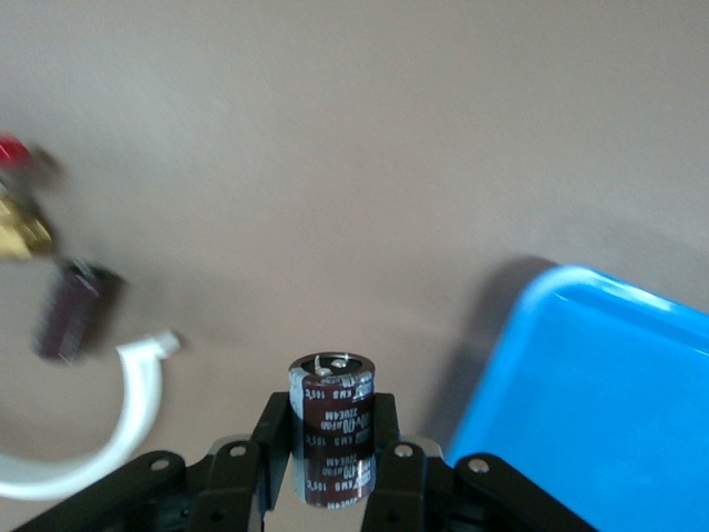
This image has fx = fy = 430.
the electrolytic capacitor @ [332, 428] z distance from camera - 13.9 cm
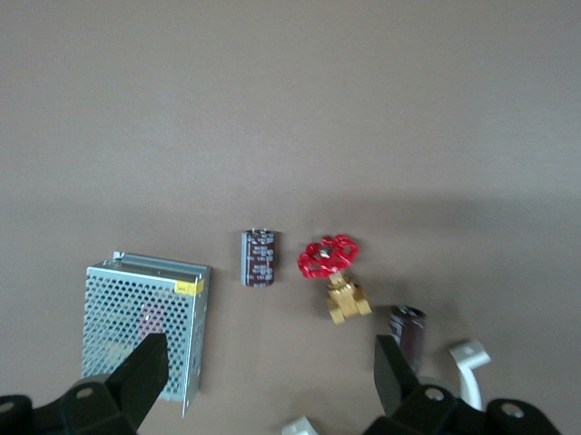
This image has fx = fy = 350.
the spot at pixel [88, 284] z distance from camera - 30.6 cm
